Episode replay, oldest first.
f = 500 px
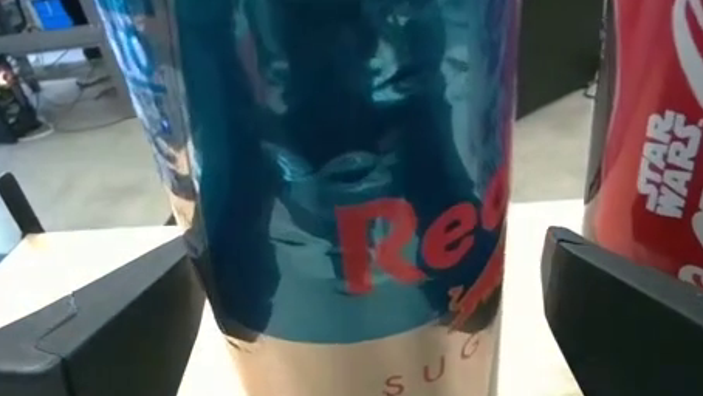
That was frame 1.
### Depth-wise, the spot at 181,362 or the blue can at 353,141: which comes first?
blue can at 353,141

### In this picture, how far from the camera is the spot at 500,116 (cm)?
6.8

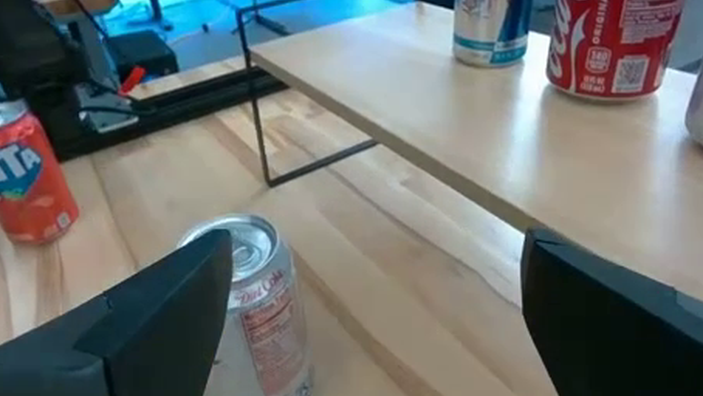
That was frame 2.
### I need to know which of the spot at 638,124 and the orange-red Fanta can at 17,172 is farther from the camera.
orange-red Fanta can at 17,172

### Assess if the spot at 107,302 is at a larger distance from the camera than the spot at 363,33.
No.

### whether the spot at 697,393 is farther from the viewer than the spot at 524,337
No.

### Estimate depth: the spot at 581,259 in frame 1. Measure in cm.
9.7

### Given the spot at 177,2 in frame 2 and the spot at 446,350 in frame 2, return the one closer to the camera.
spot at 446,350 in frame 2

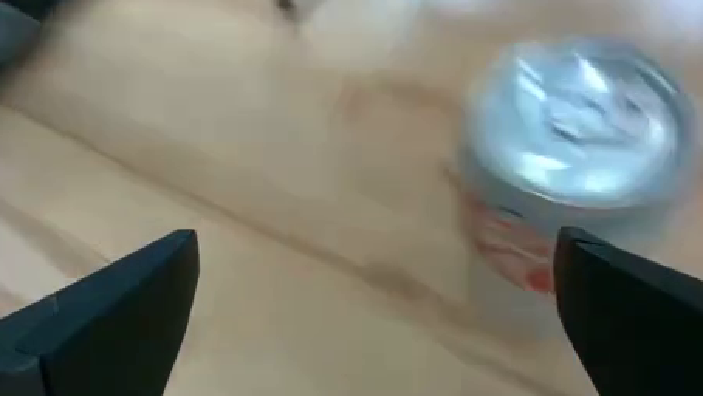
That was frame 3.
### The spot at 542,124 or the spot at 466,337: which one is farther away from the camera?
spot at 466,337

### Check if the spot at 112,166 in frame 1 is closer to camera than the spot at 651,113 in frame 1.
No.

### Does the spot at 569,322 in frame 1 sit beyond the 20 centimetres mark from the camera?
No.

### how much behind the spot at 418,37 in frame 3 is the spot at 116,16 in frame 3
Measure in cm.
9.0

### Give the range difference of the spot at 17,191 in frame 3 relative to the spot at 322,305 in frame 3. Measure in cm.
8.8

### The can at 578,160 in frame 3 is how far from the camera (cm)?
12.7

